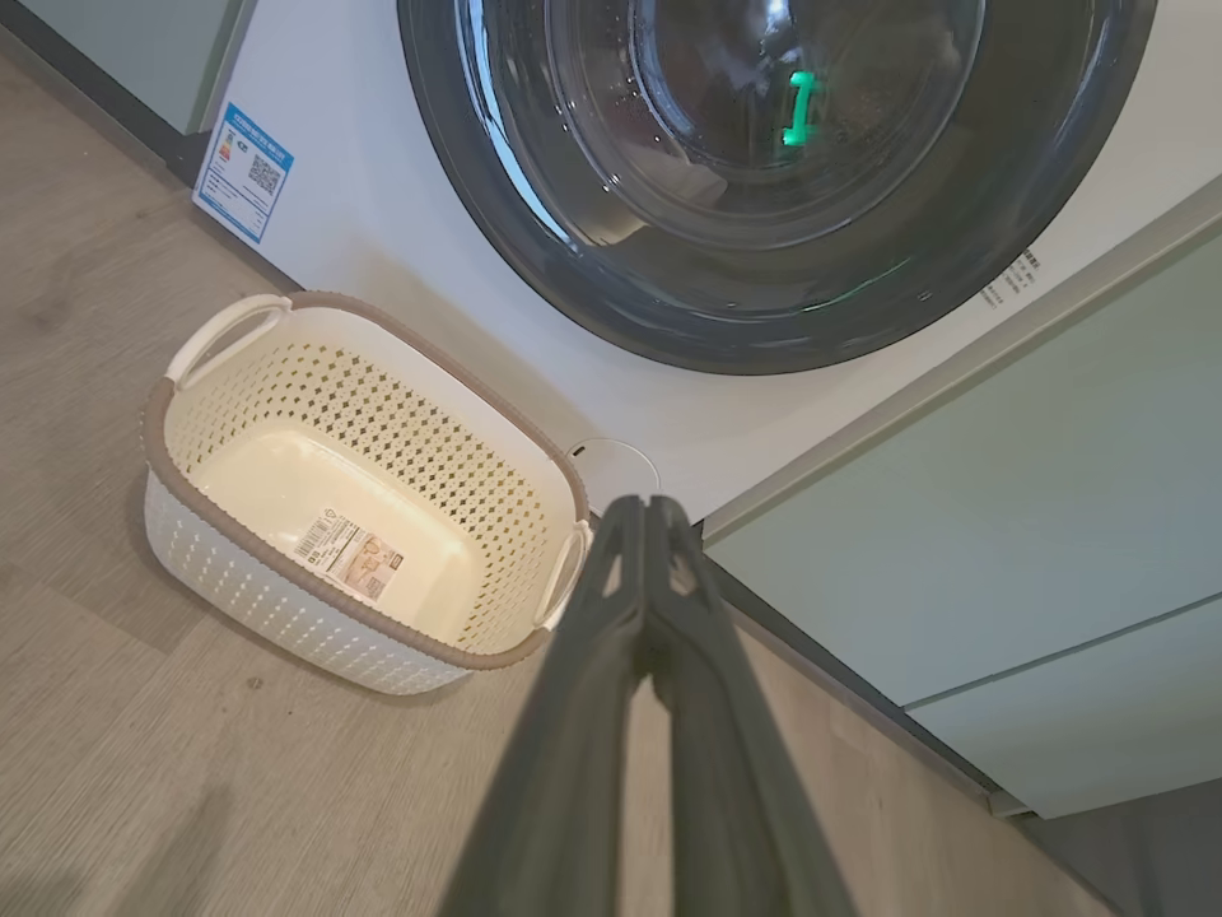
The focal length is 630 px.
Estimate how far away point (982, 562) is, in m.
0.694
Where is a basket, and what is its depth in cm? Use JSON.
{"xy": [369, 507], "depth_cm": 58.2}
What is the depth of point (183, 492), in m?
0.353
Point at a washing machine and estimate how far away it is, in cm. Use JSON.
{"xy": [698, 205], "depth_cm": 51.6}
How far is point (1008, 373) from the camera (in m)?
0.549
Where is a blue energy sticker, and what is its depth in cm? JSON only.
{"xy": [251, 163], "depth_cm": 56.7}
